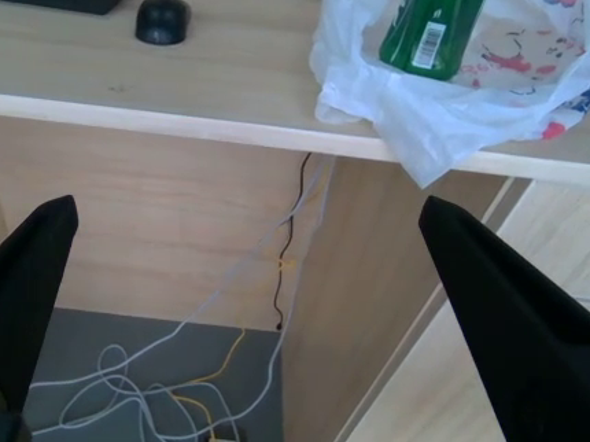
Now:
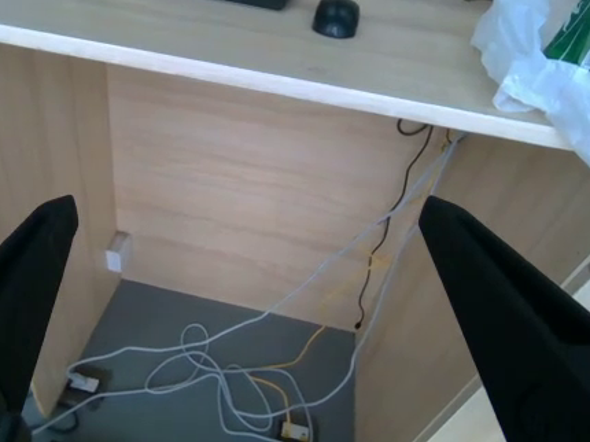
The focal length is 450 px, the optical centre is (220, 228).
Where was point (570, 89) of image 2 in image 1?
[387, 98]
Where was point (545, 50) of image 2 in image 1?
[376, 48]
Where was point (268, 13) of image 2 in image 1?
[90, 18]
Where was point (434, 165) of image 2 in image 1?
[324, 163]
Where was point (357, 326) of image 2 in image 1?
[278, 326]
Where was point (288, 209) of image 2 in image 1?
[190, 217]
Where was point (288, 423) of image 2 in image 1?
[214, 439]
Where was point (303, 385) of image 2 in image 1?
[229, 396]
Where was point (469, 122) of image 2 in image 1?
[290, 140]
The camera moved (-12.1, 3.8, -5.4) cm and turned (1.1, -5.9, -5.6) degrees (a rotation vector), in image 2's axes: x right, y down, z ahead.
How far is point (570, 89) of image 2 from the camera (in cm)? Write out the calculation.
Match in image 1: (387, 98)
Lens distortion: small
With the camera's turn undone = (387, 98) rotated by (-1.1, 5.9, 5.6) degrees = (453, 121)
Shift in x = 453 - 570 = -117 px
Pixels from centre = 453 - 220 = 233 px
Depth = (focal length * move right - pixels from centre * move ahead) / shift = (450 * (-12.1) - 233 * (-5.4)) / (-117) = (-5445 - (-1258.2)) / (-117) = -4186.8 / (-117) = 35.8 cm
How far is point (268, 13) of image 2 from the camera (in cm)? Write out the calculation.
Match in image 1: (90, 18)
Lens distortion: small
With the camera's turn undone = (90, 18) rotated by (-1.1, 5.9, 5.6) degrees = (160, 24)
Shift in x = 160 - 268 = -108 px
Pixels from centre = 160 - 220 = -60 px
Depth = (focal length * move right - pixels from centre * move ahead) / shift = (450 * (-12.1) - (-60) * (-5.4)) / (-108) = (-5445 - 324) / (-108) = -5769 / (-108) = 53.4 cm
